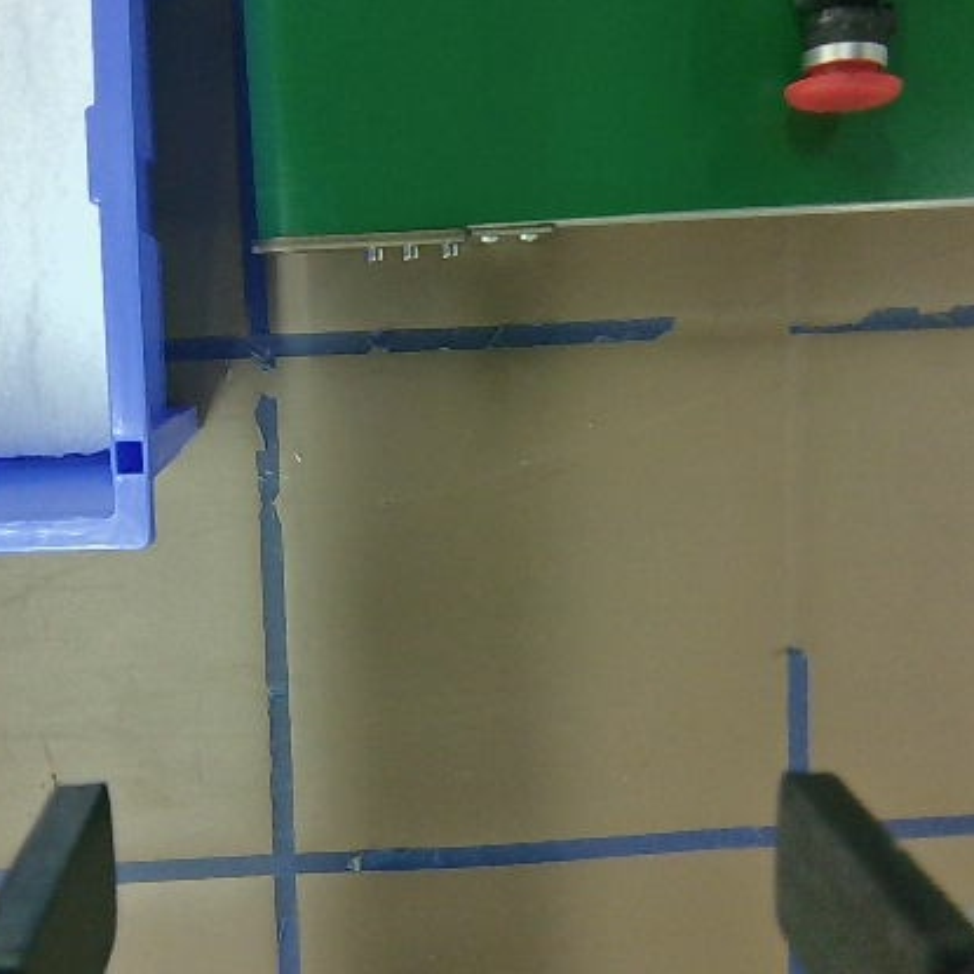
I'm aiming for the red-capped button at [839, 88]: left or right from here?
right
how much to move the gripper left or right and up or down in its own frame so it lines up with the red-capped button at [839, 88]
right by 0.159 metres, then up by 0.147 metres
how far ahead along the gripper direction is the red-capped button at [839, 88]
~0.247 metres
